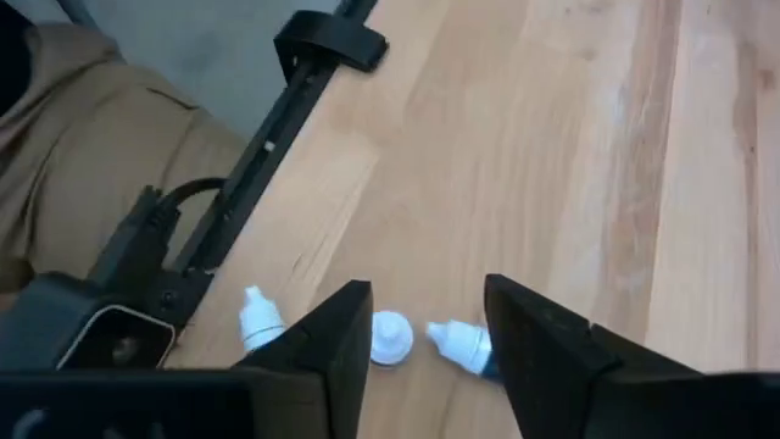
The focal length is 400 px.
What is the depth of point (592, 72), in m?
0.226
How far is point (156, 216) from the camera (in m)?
0.147
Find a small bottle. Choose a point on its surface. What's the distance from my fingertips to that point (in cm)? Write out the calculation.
Where the fingertips would meet: pixel (429, 289), depth ≈ 10.9 cm
Small bottle: pixel (461, 339), depth ≈ 14.8 cm
Forward = object depth - fingertip depth = 14.8 - 10.9 = 3.9 cm
Right of the fingertips ≈ 1.6 cm
Down from the fingertips ≈ 2.5 cm
Distance = sqrt(forward^2 + right^2 + down^2) = sqrt(3.9^2 + 1.6^2 + 2.5^2) = 4.9 cm
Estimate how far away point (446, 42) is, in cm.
23.1
